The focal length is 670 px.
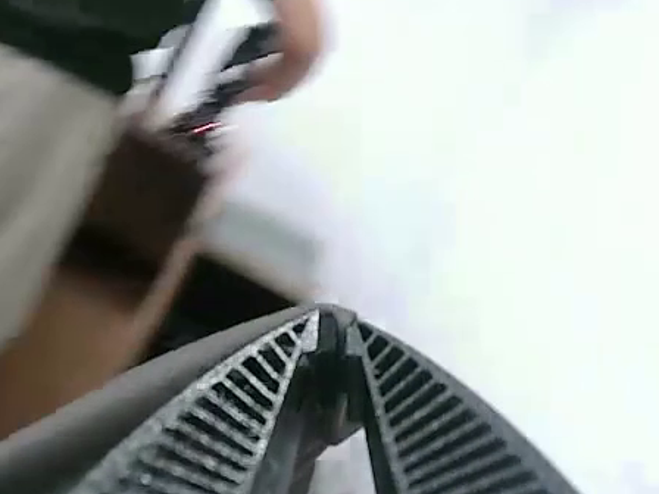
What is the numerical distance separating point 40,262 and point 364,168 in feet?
2.695

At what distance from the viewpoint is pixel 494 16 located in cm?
146.8

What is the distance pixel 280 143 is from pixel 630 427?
3.288 ft

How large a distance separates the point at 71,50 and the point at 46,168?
14.5cm

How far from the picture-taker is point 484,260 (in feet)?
4.092

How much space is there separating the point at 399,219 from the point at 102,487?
140.2cm

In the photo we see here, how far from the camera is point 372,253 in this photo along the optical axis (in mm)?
1501

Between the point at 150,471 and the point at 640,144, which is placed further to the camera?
the point at 640,144

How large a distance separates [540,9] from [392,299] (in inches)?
27.62

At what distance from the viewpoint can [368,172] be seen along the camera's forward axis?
1534 millimetres

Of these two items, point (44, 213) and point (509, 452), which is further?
point (44, 213)

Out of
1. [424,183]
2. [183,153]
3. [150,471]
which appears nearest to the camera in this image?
[150,471]

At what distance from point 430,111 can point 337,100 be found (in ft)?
0.725

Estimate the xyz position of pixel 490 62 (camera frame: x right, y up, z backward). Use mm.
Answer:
(361, 415, -1465)

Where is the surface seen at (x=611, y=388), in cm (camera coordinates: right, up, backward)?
(39.4, -19.9, -92.3)

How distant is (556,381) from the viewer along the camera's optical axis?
100.8 centimetres

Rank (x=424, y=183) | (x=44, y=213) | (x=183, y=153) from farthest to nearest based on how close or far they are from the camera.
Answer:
(x=424, y=183) → (x=183, y=153) → (x=44, y=213)

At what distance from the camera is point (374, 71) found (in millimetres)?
1539

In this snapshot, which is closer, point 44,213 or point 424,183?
point 44,213

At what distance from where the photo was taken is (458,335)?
123.5 cm

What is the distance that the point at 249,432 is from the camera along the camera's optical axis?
101 mm

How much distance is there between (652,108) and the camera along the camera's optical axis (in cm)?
108.1

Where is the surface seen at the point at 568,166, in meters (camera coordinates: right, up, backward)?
(0.430, 0.144, -1.174)
